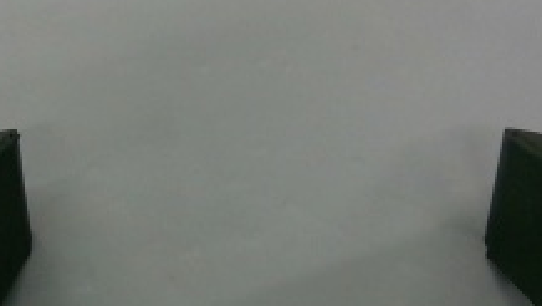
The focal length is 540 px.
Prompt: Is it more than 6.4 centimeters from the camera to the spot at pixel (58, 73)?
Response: yep

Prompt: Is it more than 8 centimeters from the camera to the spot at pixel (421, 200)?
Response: yep

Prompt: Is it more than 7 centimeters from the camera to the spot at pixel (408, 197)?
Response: yep

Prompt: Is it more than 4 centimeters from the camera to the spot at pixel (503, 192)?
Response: yep

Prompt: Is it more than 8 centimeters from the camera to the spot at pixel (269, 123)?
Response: yep

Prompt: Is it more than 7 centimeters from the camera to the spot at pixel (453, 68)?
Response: yep

